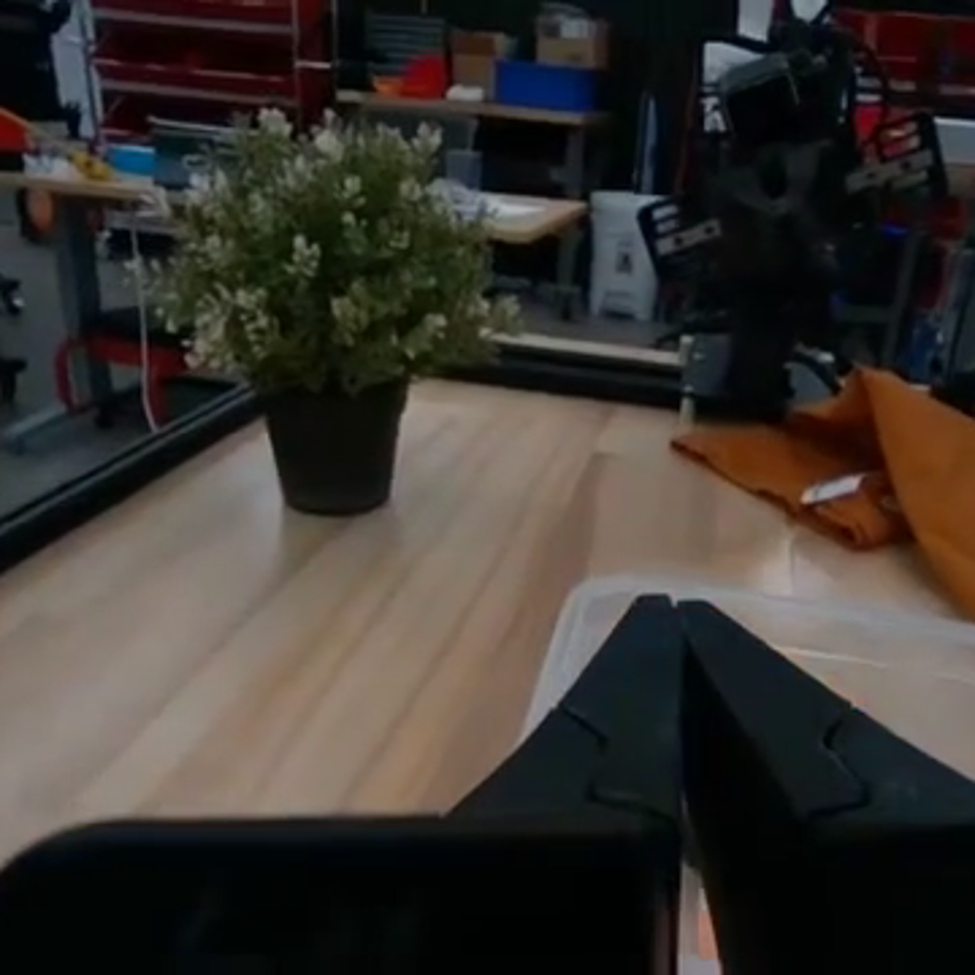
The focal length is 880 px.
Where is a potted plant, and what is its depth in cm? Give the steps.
Pixel: (323, 274)
Edge pixels: (228, 372), (460, 213)
Span in the image = sqrt((460 - 228)**2 + (372 - 213)**2) = 281 px
Actual span ~ 14.2 cm
Distance from the camera = focal length * actual span / span in the image = 880 * 14.2 / 281 = 44.5 cm
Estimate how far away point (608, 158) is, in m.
5.04
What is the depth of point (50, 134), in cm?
263.3
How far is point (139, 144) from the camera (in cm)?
251.7
